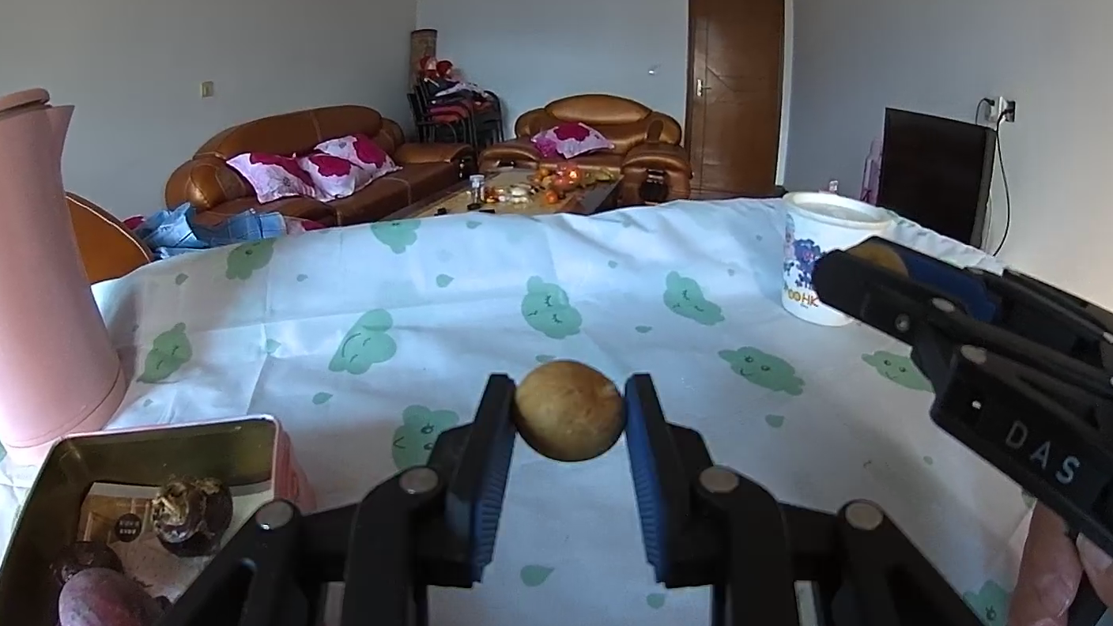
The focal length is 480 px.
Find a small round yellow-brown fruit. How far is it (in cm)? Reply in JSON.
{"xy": [567, 409], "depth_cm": 10.4}
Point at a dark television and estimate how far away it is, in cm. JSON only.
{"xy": [937, 163], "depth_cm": 127.9}
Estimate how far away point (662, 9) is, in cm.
378.0
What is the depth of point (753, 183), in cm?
416.2
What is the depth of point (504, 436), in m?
0.098
